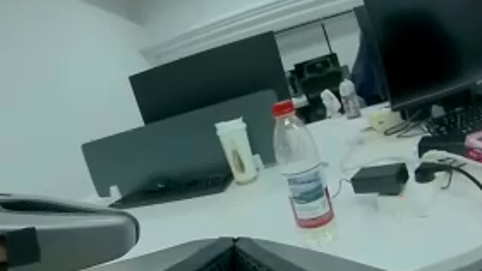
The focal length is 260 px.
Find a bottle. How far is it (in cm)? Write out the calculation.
Position in the image: (301, 168)
Edges: (281, 102), (318, 227)
Size in pixels = √((318 − 281)² + (227 − 102)²) = 130 px
True size ≈ 19.3 cm
Distance = focal length × true size / size in pixels = 260 × 19.3 / 130 = 38.6 cm
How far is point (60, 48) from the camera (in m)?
2.031
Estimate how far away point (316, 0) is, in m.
3.200
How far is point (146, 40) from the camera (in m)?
3.787
